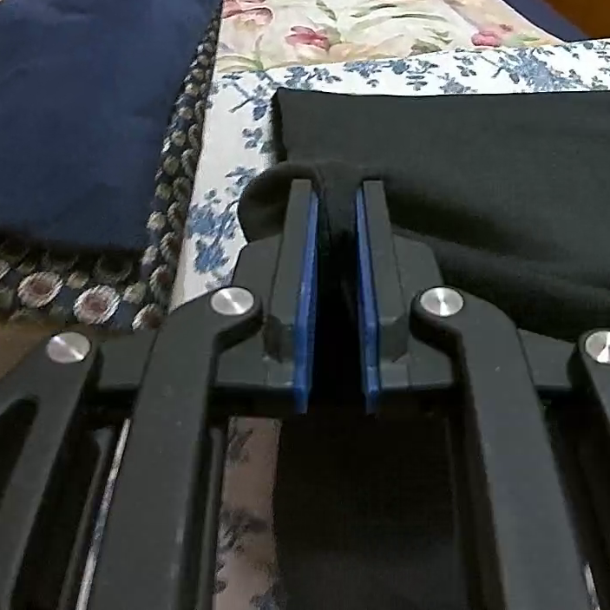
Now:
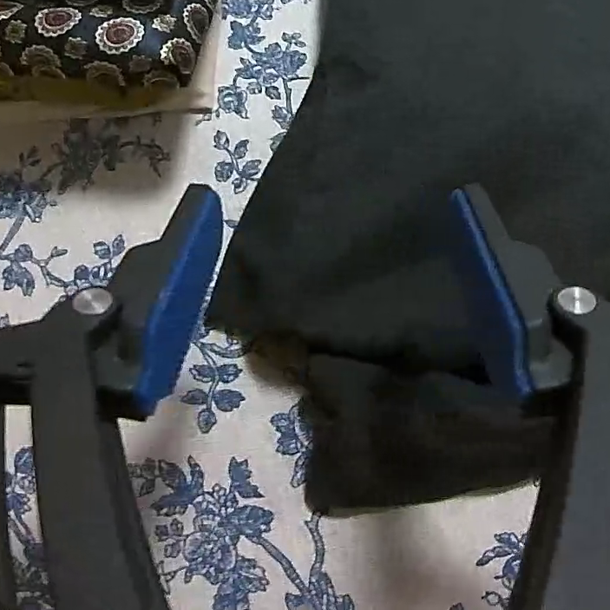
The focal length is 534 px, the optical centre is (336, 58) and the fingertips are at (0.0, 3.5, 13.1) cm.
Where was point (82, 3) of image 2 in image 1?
[60, 267]
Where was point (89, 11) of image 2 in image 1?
[67, 279]
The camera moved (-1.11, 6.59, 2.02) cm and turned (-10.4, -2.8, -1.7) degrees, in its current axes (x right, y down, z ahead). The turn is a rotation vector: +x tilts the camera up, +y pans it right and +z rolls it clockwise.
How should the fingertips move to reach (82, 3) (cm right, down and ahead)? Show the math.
Same point in image 1: (60, 267)
Lens distortion: too large to triangulate
Depth by eye ≈ 17.5 cm
Right of the camera ≈ -9.1 cm
Down from the camera ≈ -2.0 cm
Offset = (right, down, depth) − fingertips = (-9.1, -2.0, 17.5) − (0.0, 3.5, 13.1) = (-9.1, -5.5, 4.4) cm
Is that point where the fingertips would close? no
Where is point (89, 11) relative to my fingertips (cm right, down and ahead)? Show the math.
Same point in image 1: (67, 279)
Lens distortion: too large to triangulate
Depth by eye ≈ 17.2 cm
Right of the camera ≈ -8.6 cm
Down from the camera ≈ -1.6 cm
Offset = (right, down, depth) − fingertips = (-8.6, -1.6, 17.2) − (0.0, 3.5, 13.1) = (-8.6, -5.1, 4.1) cm
Is that point where the fingertips would close? no
